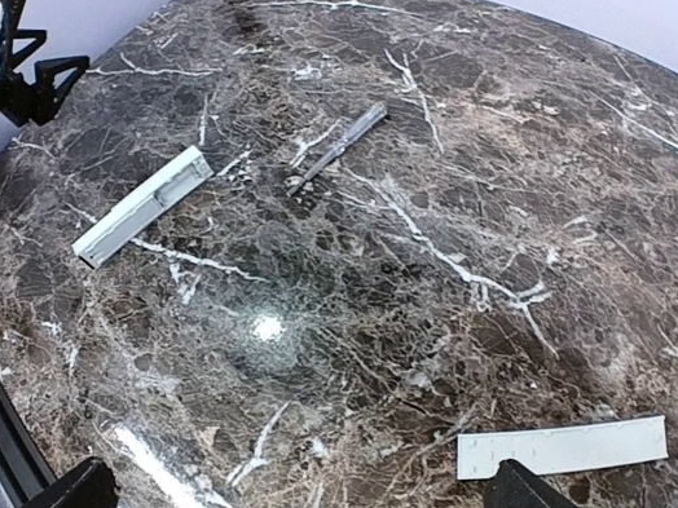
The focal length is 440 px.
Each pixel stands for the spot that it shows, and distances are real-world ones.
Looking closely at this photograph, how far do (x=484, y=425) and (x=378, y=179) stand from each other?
8.47 inches

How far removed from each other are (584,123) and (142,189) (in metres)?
0.421

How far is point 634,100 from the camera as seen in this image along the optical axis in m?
0.378

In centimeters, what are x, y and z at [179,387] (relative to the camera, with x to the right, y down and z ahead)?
(-11.9, 10.0, 30.6)

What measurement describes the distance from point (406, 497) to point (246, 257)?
0.219 meters

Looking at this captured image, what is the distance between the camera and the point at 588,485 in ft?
0.746

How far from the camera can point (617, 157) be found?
34.6 cm

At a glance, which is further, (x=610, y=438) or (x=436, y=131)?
(x=436, y=131)

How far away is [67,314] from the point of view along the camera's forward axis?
35.7cm

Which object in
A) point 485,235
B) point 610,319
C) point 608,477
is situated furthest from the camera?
point 485,235

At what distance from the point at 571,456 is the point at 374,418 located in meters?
0.134

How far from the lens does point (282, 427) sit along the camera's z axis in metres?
0.281

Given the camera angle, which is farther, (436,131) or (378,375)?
(436,131)

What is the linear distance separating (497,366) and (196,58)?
1.677 feet

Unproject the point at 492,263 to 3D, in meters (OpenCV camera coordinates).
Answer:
(0.114, 0.006, 0.317)

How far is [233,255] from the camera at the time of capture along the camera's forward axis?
358 millimetres

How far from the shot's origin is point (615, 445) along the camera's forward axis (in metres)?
0.234

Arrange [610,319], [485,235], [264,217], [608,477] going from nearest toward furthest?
1. [608,477]
2. [610,319]
3. [485,235]
4. [264,217]

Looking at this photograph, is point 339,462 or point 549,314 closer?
point 339,462

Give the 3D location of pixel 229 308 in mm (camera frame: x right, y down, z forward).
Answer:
(-84, 42, 334)

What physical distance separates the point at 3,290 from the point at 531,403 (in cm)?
51.5

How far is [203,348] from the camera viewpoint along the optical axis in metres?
0.320

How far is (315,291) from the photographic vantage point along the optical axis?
0.329m
